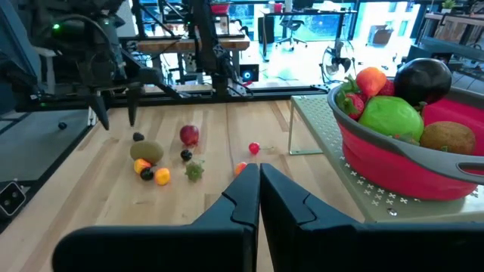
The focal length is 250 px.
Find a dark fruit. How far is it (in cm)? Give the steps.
Pixel: (422, 80)
Endpoints: (419, 58), (425, 101)
Apparent size = sqrt((425 - 419)**2 + (101 - 58)**2) = 43 px
Actual size ~ 5.0 cm
Depth = focal length * actual size / apparent size = 250 * 5.0 / 43 = 29.1 cm
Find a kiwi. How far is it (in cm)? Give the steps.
Pixel: (147, 149)
Endpoints: (130, 147), (163, 155)
Apparent size = sqrt((163 - 130)**2 + (155 - 147)**2) = 34 px
Actual size ~ 7.0 cm
Depth = focal length * actual size / apparent size = 250 * 7.0 / 34 = 51.5 cm
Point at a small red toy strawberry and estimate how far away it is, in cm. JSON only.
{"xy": [387, 91], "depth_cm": 29.0}
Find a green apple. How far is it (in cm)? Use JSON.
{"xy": [390, 116], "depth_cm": 25.5}
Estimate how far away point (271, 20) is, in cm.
346.8
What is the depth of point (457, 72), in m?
2.94
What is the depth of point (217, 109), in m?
0.77
